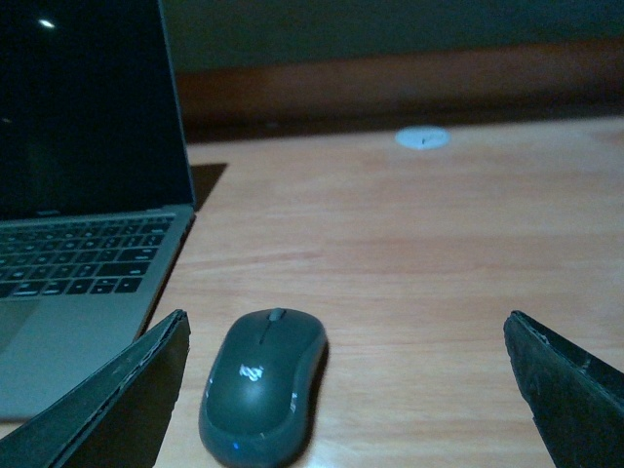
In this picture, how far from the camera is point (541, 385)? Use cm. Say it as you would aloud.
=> nine centimetres
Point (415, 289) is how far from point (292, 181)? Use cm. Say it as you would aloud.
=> twenty-one centimetres
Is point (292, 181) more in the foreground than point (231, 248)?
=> no
